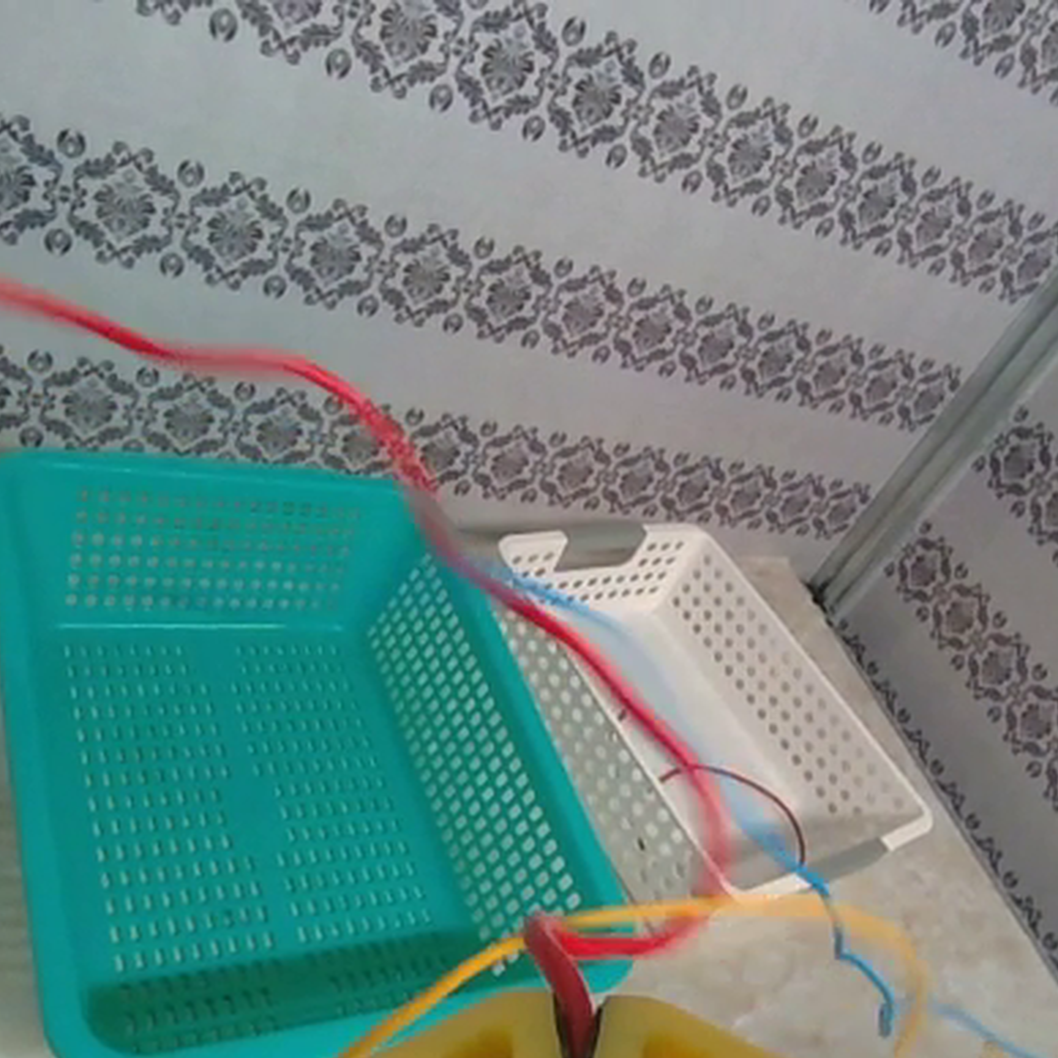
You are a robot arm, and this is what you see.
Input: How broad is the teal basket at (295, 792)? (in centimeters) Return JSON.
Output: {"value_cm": 26.0}
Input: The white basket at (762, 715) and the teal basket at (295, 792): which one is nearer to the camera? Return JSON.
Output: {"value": "teal basket"}
